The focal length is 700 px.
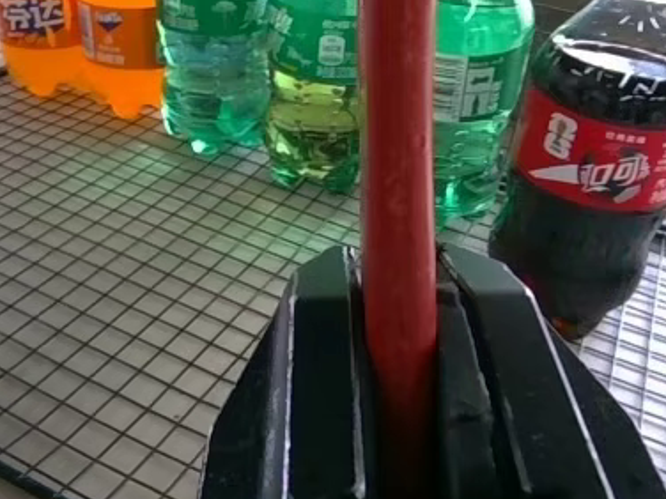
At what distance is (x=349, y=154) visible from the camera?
33.7 centimetres

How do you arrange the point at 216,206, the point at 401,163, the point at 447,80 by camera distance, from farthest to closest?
1. the point at 216,206
2. the point at 447,80
3. the point at 401,163

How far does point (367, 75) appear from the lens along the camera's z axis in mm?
66

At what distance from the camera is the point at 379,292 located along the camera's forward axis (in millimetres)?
68

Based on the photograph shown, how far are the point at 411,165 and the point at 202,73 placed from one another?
0.985 ft

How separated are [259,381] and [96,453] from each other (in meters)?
0.17

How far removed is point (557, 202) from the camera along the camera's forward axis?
0.797ft

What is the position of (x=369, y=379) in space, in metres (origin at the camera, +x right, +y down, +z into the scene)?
(0.004, 0.012, 0.068)

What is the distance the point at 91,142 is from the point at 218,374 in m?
0.19

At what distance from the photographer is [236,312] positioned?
274 mm

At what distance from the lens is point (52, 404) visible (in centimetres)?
22.9

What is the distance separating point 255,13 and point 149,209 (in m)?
0.11

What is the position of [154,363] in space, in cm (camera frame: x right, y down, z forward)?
(-6.3, 4.0, 24.8)

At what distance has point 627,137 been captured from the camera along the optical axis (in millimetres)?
222

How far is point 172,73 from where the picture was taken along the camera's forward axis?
355mm

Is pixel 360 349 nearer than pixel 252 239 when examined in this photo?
Yes

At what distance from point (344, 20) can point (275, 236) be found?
10.1cm

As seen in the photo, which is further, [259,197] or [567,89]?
[259,197]

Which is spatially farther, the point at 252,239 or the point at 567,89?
the point at 252,239

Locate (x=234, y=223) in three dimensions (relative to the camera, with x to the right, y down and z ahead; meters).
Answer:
(-0.046, -0.012, 0.325)

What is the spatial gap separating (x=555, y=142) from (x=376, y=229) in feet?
0.60

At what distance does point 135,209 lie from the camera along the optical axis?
32.6 centimetres

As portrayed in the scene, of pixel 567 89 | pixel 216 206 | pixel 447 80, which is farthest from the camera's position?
pixel 216 206
